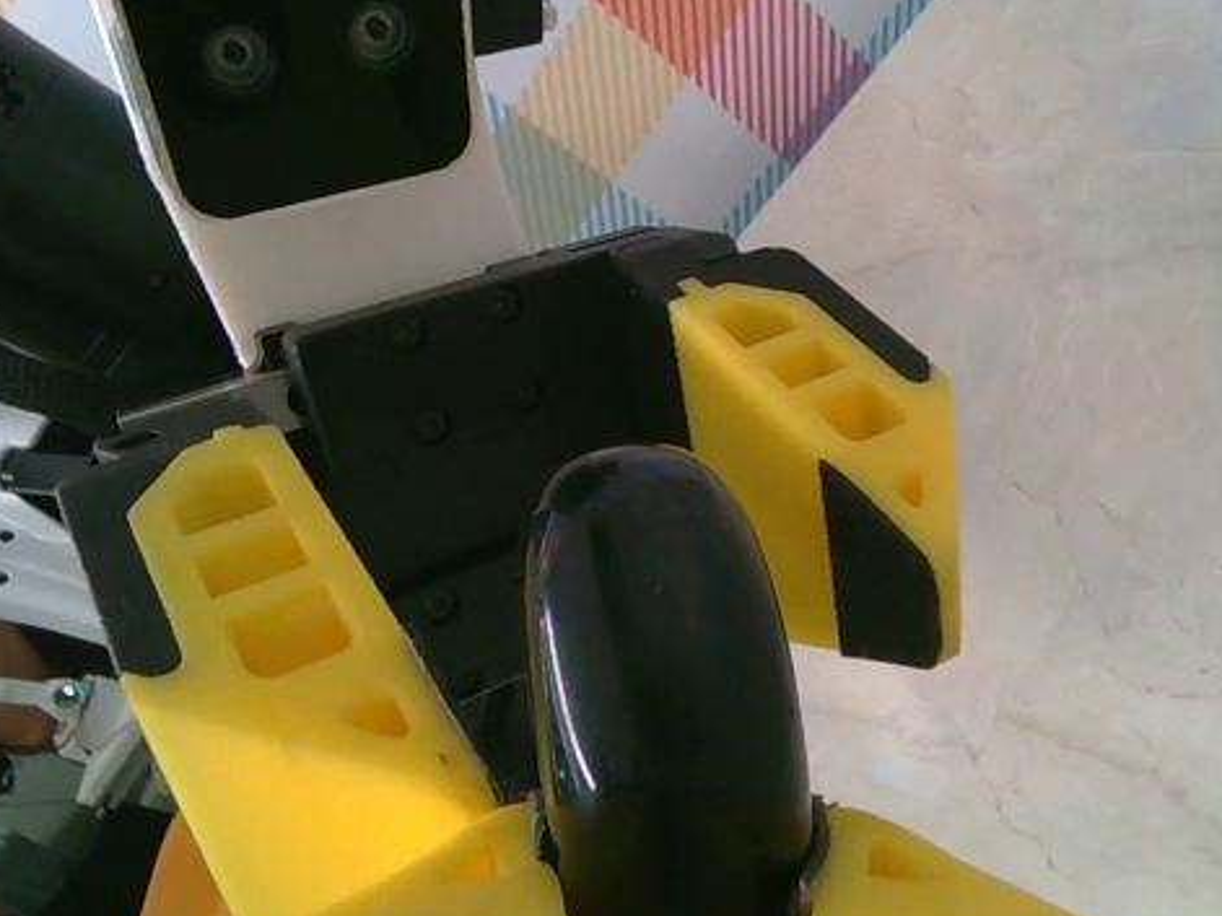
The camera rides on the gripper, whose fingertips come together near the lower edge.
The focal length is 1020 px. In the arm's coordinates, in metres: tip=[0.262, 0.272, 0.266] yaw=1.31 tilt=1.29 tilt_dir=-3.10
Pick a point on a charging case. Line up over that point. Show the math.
Charging case: at (660, 699)
Where the gripper would land: below the picture
Offset right in the picture ≈ 0.019 m
Offset up in the picture ≈ 0.002 m
Picture right, in the arm's axes = (cos(yaw), sin(yaw)) = (cos(1.31), sin(1.31)) = (0.258, 0.966)
Picture up, in the arm's axes = (-sin(yaw), cos(yaw)) = (-0.966, 0.258)
Move = offset right × picture right + offset up × picture up = 0.019 × (0.258, 0.966) + 0.002 × (-0.966, 0.258) = (0.003, 0.019) m
New position = tip + move = (0.262, 0.272) + (0.003, 0.019) = (0.265, 0.291) m
Distance to move = √(0.003² + 0.019²) = 0.019 m
Lined up before moving (within 0.02 m)? 0.019 < 0.02, so yes
